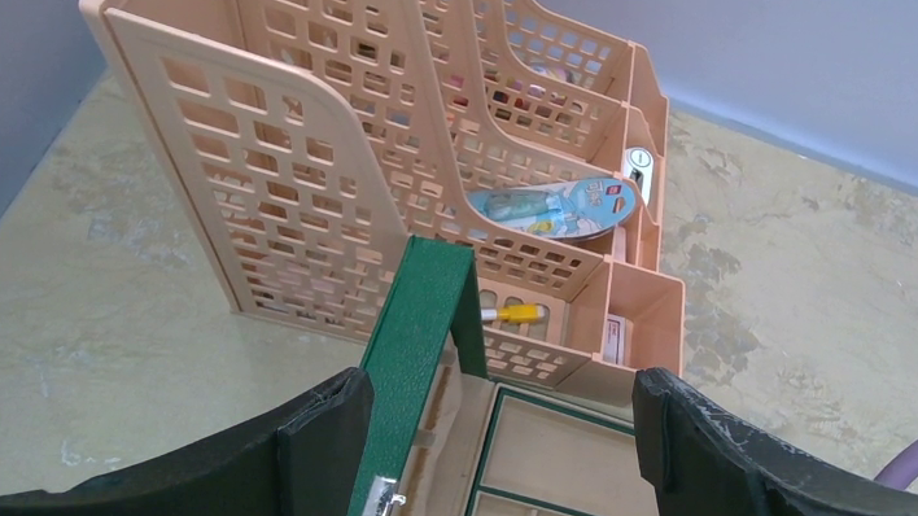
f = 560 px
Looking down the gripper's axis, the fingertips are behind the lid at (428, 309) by 62 millimeters.
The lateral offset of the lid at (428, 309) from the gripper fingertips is 36 millimeters to the left.
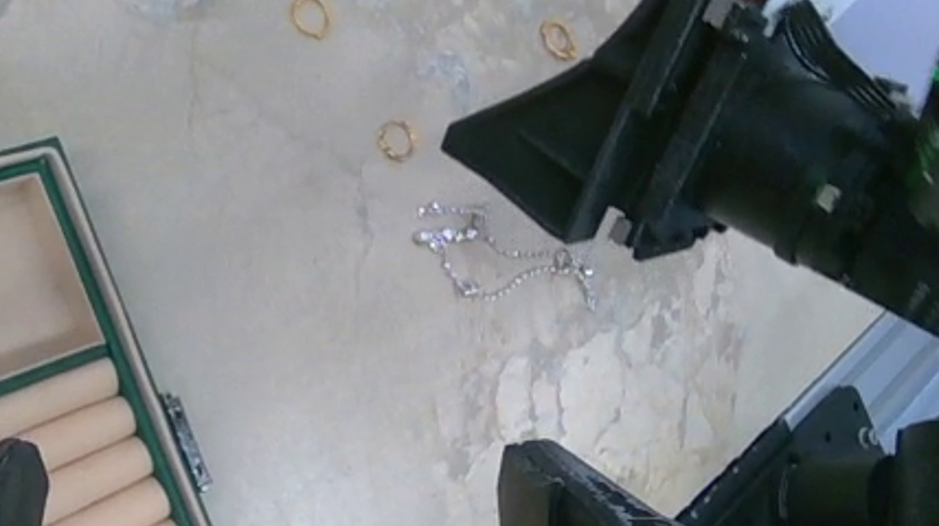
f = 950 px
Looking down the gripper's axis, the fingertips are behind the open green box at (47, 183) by 160 millimeters.
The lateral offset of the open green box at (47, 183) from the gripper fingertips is 87 millimeters to the left.
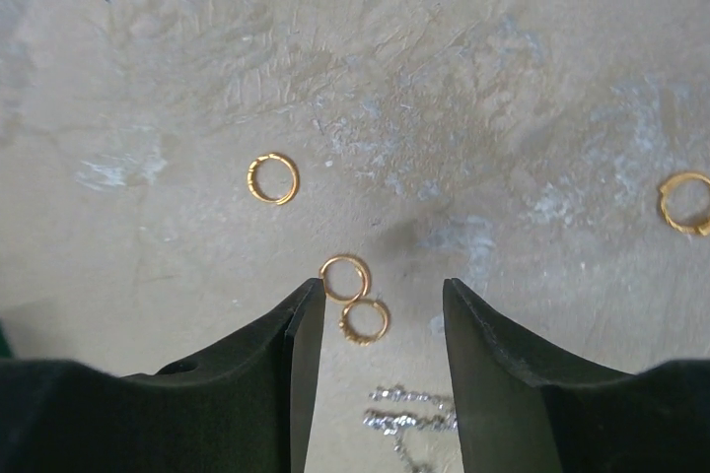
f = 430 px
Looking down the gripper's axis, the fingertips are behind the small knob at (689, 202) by 34 millimeters.
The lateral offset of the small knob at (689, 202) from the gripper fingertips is 119 millimeters to the right.
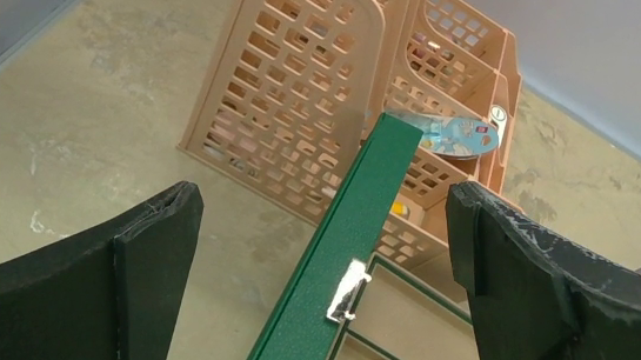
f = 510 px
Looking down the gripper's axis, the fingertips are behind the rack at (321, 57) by 165 millimeters.
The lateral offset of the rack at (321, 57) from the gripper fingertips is 15 millimeters to the left.
